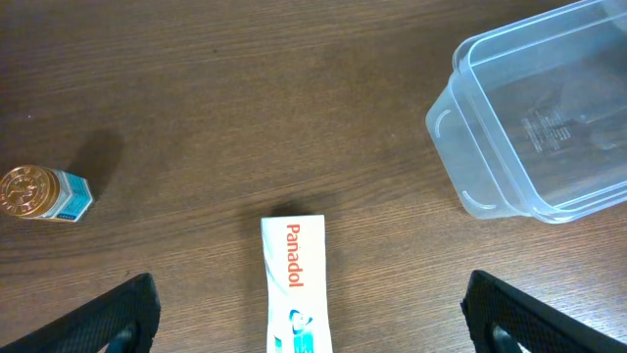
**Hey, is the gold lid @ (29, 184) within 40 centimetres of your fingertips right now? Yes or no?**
Yes

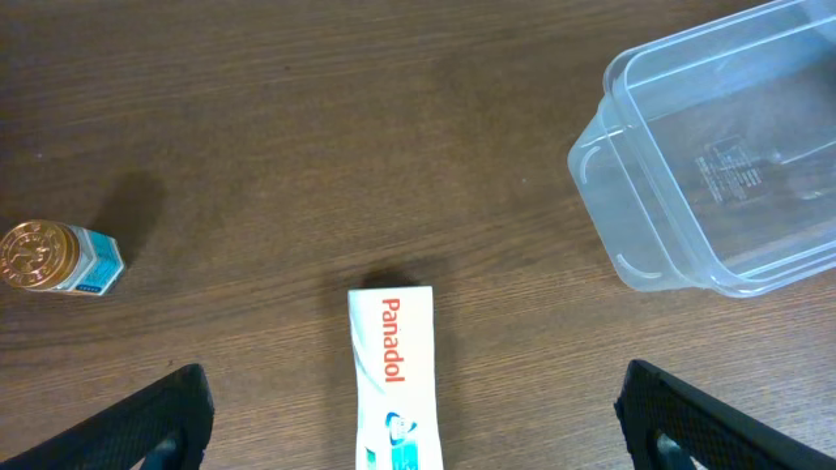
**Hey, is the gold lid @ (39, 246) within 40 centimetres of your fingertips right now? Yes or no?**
Yes

